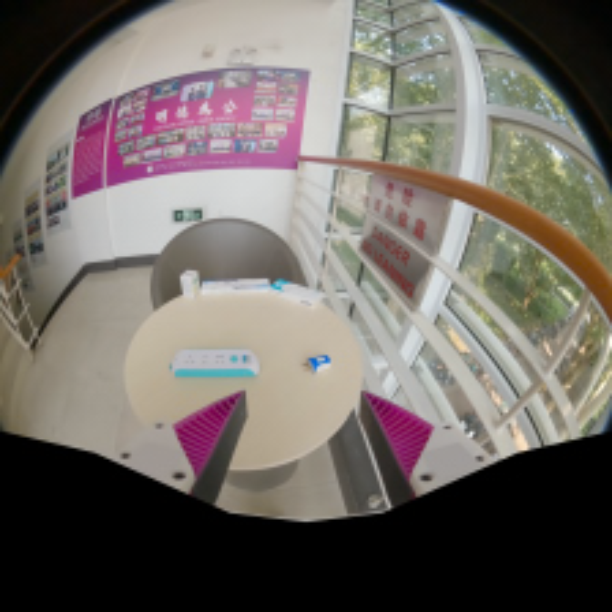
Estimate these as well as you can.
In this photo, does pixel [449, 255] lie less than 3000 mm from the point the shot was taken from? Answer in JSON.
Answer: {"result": true}
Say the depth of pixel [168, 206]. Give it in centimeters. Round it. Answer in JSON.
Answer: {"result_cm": 206}
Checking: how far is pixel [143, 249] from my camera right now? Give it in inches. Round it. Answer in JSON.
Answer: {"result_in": 89}
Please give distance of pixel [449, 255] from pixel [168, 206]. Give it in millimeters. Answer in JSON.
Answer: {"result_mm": 2650}
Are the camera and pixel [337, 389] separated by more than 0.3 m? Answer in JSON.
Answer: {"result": true}
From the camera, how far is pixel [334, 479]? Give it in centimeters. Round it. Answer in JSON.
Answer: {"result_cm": 93}
